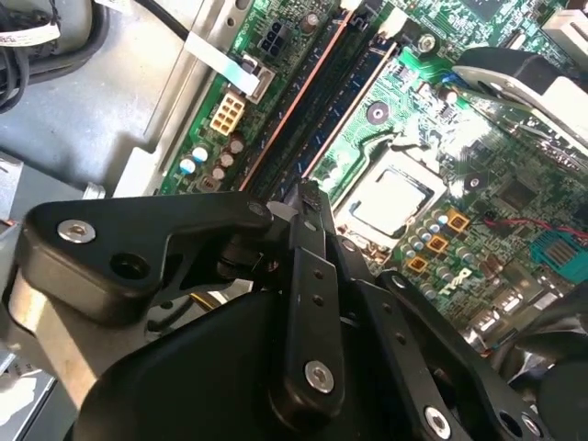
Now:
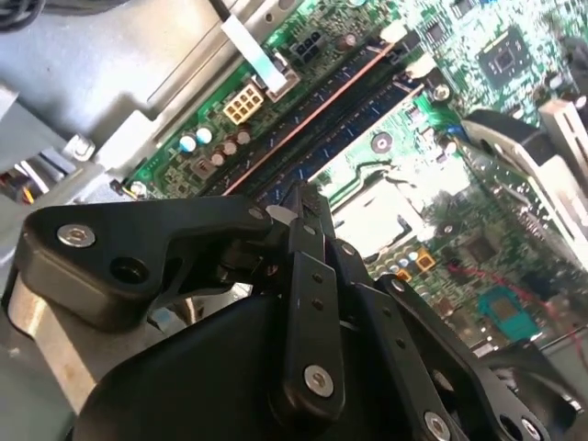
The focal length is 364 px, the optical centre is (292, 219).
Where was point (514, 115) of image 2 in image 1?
[515, 43]
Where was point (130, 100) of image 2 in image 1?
[129, 139]
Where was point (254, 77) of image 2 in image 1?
[229, 85]
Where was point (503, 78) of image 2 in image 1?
[491, 7]
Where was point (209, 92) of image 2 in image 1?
[196, 111]
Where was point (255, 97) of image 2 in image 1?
[237, 104]
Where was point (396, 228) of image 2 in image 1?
[416, 195]
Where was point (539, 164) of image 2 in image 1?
[541, 93]
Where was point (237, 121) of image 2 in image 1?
[226, 132]
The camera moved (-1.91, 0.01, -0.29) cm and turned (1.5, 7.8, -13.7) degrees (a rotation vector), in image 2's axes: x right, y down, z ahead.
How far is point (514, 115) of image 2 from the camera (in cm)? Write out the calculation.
In image 1: (515, 43)
Lens distortion: small
Without the rotation = (515, 43) rotated by (-1.5, -7.8, 13.7) degrees = (481, 114)
Shift in x = 481 − 514 = -33 px
Pixels from centre = 481 − 292 = 189 px
Depth = (focal length × move right − pixels from centre × move ahead) / shift = (364 × (-1.91) − 189 × (-0.29)) / (-33) = (-695.24 − (-54.81)) / (-33) = -640.43 / (-33) = 19.4 cm
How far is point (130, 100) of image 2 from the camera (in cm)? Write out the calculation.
In image 1: (129, 139)
Lens distortion: small
Without the rotation = (129, 139) rotated by (-1.5, -7.8, 13.7) degrees = (92, 99)
Shift in x = 92 − 130 = -38 px
Pixels from centre = 92 − 292 = -200 px
Depth = (focal length × move right − pixels from centre × move ahead) / shift = (364 × (-1.91) − (-200) × (-0.29)) / (-38) = (-695.24 − 58) / (-38) = -753.24 / (-38) = 19.8 cm
